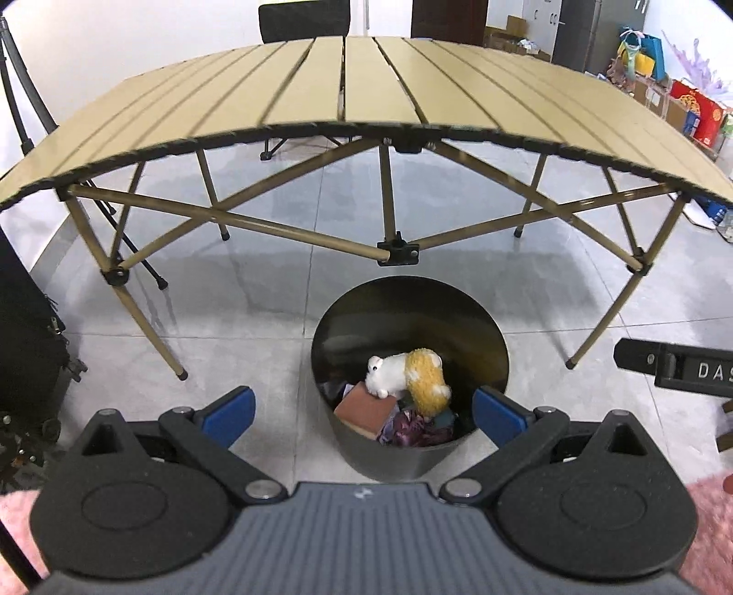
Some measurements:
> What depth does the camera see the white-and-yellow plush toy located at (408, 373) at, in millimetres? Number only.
488
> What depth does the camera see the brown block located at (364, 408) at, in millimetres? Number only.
501
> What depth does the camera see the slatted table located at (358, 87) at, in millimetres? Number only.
271
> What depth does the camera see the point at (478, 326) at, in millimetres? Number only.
406
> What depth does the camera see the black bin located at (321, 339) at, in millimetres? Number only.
388
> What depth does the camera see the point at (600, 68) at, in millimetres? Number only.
1676
